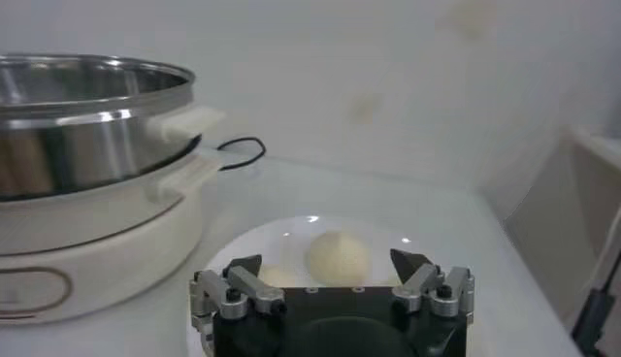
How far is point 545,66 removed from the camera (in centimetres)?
54.1

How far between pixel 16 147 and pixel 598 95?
797mm

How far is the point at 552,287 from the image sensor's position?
70.8cm

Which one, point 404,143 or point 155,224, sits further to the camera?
point 404,143

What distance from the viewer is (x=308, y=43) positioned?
1.935 feet

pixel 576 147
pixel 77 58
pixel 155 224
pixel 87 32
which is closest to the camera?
pixel 155 224

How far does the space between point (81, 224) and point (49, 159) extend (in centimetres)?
6.2

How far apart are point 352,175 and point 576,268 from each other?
0.525 m

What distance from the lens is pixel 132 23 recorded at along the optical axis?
63.5 centimetres

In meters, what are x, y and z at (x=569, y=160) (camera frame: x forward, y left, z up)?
(0.597, -0.484, 0.045)

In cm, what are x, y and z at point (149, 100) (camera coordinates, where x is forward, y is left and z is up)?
(28.9, 14.8, 7.6)

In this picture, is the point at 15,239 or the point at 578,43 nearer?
the point at 15,239

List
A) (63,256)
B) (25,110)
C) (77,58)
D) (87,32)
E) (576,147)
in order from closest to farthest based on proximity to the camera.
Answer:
1. (25,110)
2. (63,256)
3. (77,58)
4. (576,147)
5. (87,32)

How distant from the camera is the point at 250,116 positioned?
668mm

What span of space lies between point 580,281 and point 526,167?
0.311 metres

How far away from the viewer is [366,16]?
554 millimetres

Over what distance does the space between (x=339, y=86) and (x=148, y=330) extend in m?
0.494

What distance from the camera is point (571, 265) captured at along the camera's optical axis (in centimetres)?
68.3

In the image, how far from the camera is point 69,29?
66.3cm

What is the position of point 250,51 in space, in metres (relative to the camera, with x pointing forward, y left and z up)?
(0.614, 0.120, 0.256)

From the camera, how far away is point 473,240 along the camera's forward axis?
576mm

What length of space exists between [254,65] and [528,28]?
48.2cm

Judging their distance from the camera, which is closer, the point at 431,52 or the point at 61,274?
the point at 61,274
